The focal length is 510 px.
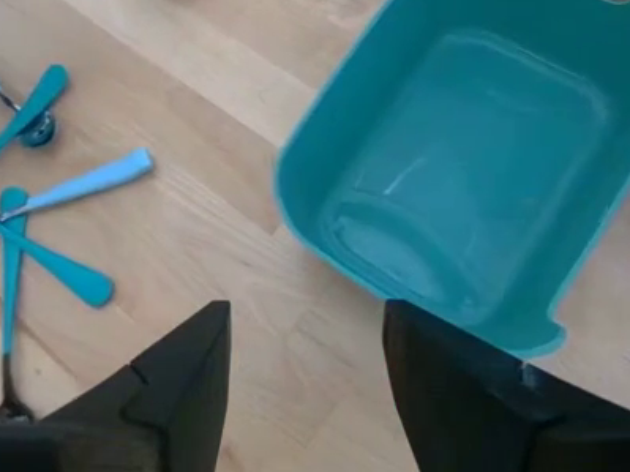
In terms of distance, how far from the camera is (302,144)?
25.1 centimetres

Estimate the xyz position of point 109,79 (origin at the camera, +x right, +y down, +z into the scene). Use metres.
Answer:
(-0.145, -0.111, 0.346)

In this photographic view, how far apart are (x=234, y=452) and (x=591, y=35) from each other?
1.000 ft

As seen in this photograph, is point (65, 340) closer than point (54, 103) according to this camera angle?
Yes

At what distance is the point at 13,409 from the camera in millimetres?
287

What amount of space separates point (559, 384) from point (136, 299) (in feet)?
0.900

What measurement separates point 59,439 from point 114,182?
1.026 feet

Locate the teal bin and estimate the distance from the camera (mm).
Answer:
(349, 150), 312 mm

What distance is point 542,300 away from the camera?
0.256 m

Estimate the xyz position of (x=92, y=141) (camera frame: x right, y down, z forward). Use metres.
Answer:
(-0.152, -0.065, 0.335)

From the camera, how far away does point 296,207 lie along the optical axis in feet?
0.872

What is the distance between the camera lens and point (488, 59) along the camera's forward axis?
332mm

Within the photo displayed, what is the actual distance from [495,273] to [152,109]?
0.240 m

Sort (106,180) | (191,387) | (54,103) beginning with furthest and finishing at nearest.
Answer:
1. (54,103)
2. (106,180)
3. (191,387)

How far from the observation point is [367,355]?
0.294m

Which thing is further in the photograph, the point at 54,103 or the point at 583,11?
the point at 54,103

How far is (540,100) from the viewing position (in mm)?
324

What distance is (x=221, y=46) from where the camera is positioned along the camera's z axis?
0.349 meters
